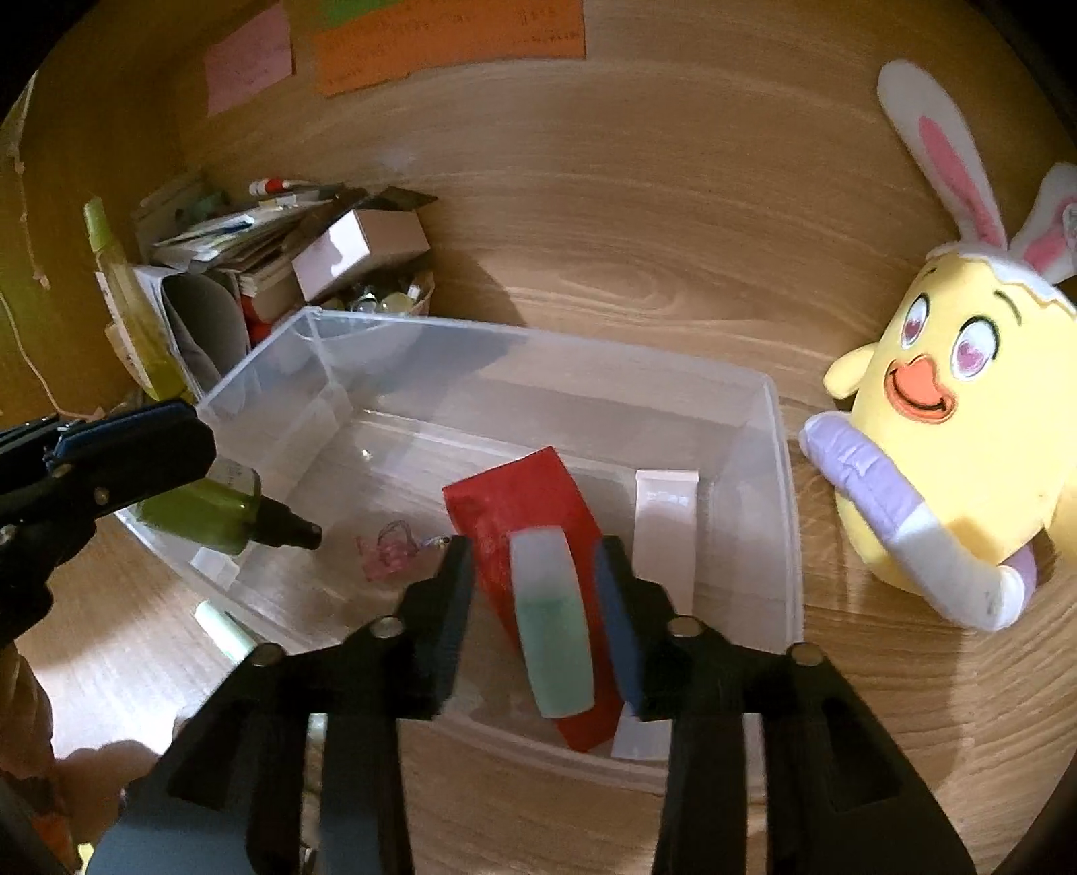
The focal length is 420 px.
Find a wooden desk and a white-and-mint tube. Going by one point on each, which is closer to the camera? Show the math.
Wooden desk: at (674, 223), depth ≈ 21.2 cm
White-and-mint tube: at (552, 626), depth ≈ 12.7 cm
Comparison: 12.7 < 21.2
Closer: white-and-mint tube
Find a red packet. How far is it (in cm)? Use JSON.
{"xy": [532, 499], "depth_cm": 17.8}
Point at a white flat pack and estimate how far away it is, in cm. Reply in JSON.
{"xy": [664, 519], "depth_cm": 18.8}
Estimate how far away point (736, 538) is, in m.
0.158
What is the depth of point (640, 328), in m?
0.270
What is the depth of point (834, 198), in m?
0.155
